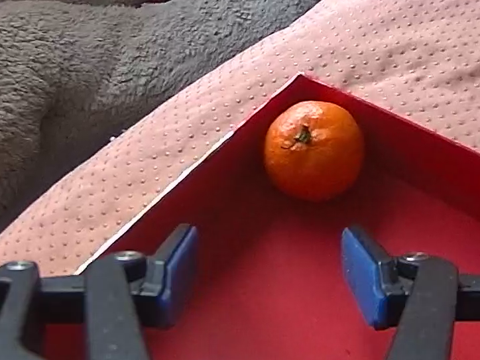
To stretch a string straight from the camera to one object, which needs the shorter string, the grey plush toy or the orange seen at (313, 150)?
The orange.
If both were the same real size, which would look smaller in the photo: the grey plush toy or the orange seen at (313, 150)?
The grey plush toy.
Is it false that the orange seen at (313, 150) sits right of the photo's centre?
No.
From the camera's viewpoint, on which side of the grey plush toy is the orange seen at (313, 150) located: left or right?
Right.
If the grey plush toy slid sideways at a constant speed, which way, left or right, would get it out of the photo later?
Right.
